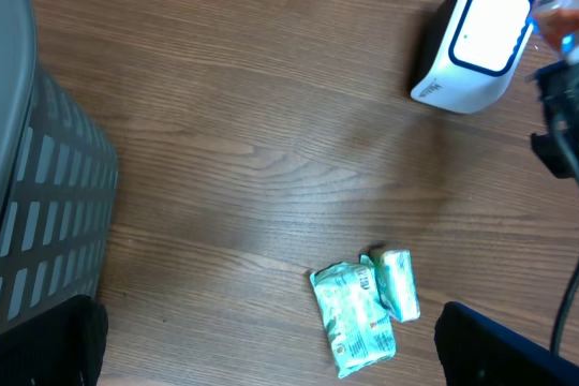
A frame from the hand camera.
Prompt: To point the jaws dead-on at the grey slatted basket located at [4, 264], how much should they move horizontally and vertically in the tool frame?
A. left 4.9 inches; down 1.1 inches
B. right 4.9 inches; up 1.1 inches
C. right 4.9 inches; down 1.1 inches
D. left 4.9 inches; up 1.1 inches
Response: A.

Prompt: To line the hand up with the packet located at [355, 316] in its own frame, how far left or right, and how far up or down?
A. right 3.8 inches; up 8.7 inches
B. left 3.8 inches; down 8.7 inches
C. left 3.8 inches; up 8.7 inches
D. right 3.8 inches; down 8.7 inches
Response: D.

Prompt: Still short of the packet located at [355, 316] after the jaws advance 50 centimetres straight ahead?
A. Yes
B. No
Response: B.

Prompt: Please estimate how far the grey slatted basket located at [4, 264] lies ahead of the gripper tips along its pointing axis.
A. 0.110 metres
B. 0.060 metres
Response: B.

